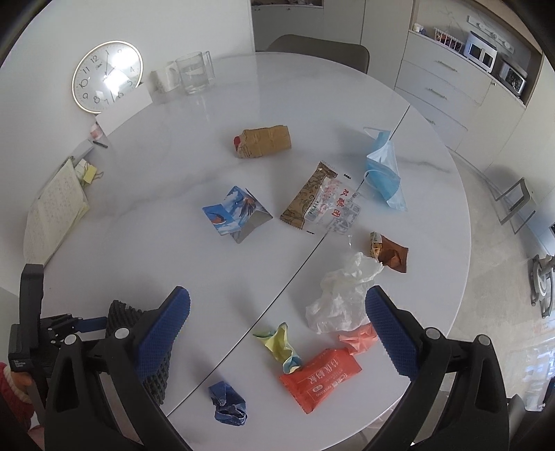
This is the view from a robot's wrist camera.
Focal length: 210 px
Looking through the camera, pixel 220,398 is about 16.1 cm away.
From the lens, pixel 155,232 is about 28.7 cm away.
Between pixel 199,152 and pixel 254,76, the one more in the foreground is pixel 199,152.
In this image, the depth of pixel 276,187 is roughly 31.4 cm.
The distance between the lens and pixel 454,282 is 22.9 cm.
